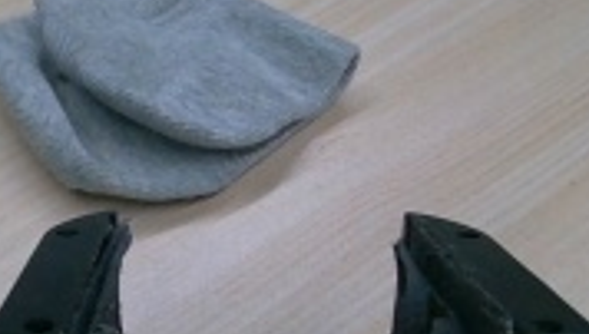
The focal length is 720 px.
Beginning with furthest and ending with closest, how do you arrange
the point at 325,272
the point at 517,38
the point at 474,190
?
1. the point at 517,38
2. the point at 474,190
3. the point at 325,272

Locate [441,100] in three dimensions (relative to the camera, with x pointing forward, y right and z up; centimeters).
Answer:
(20.9, 4.0, 1.8)

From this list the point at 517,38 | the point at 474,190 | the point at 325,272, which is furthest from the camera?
the point at 517,38

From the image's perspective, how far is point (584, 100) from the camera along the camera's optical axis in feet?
0.71

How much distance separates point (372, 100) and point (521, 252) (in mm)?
57

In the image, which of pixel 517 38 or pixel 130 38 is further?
pixel 517 38

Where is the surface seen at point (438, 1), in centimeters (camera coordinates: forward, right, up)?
(23.8, 4.4, 5.1)

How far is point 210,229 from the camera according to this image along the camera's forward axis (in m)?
0.17

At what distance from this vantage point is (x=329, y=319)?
159 mm

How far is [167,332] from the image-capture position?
15.1cm

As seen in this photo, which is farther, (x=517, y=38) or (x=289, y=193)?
(x=517, y=38)

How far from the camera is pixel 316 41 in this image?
19.4 centimetres

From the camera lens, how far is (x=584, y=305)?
17.1 cm

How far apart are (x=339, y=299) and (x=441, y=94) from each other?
76 millimetres

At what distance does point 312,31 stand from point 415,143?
4.0cm

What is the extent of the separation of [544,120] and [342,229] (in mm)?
72

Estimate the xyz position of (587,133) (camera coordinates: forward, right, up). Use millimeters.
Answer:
(208, 78, 8)

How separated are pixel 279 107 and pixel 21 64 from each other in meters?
0.06

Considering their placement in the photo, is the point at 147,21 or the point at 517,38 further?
the point at 517,38

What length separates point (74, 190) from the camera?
0.564ft

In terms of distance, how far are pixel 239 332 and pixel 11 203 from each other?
6.4 cm

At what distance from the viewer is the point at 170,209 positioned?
17.2cm

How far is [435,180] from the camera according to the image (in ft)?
0.62
